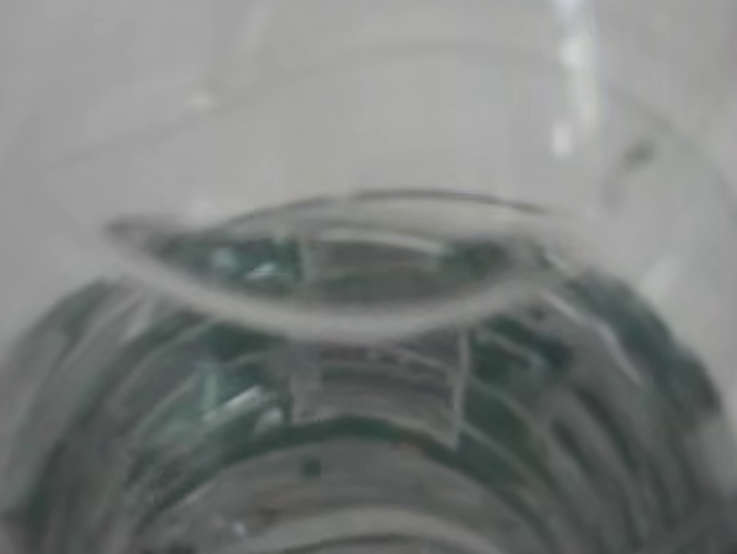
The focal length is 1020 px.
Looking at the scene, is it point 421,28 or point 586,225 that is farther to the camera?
point 421,28

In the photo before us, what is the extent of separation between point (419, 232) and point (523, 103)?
0.238ft

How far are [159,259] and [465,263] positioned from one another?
0.07 metres

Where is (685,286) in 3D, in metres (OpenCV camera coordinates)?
(0.071, 0.002, 0.237)

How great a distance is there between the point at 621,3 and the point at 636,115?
0.234 feet

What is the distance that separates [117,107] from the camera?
28.1 centimetres

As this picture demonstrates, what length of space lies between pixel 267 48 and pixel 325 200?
79 mm

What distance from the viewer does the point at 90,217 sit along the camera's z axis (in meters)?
0.24

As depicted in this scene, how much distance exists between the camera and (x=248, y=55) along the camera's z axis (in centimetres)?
30.5

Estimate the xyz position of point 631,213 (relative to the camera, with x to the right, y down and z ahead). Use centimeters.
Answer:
(6.5, -1.6, 25.6)

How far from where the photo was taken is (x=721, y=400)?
8.40 inches

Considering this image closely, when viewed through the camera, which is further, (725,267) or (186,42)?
(186,42)

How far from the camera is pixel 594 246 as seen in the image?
24.5cm

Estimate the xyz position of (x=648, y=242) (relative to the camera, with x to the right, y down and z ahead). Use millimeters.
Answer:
(66, -8, 248)

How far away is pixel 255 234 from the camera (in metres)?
0.24

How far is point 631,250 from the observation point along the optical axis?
245mm

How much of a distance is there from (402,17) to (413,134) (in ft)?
0.22

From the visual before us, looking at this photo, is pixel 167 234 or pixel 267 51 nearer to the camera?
pixel 167 234

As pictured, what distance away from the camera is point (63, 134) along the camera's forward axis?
272 millimetres

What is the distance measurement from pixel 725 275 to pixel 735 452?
51mm

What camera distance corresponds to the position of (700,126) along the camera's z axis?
0.29 metres
